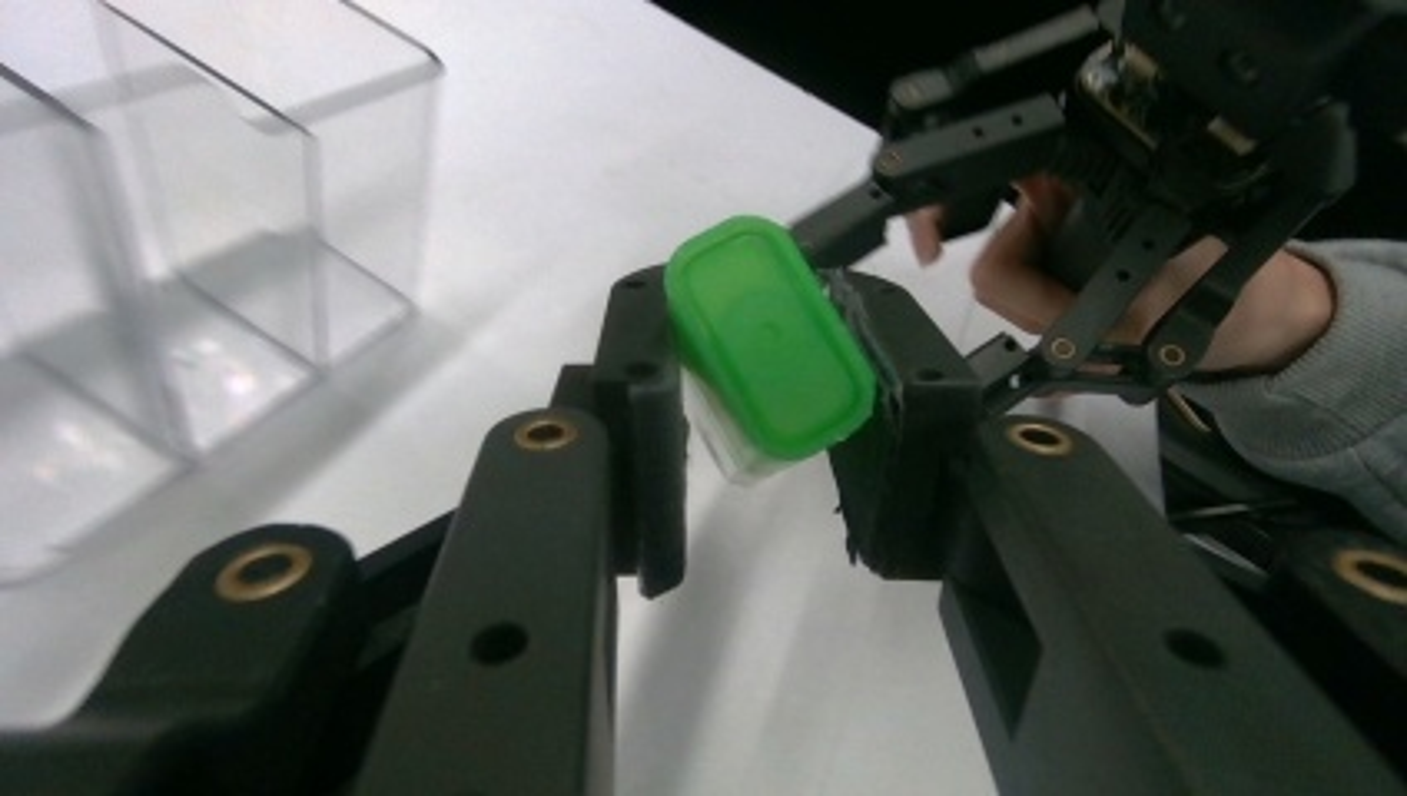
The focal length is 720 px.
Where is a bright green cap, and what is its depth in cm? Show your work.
Pixel: (768, 353)
Edge pixels: (699, 237), (829, 445)
Apparent span = √((829 - 699)² + (445 - 237)²) = 245 px
Actual span ≈ 2.9 cm
Depth = focal length × actual span / apparent span = 720 × 2.9 / 245 = 8.5 cm
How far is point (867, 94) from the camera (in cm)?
75.1
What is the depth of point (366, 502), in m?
0.189
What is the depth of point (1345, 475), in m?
0.235
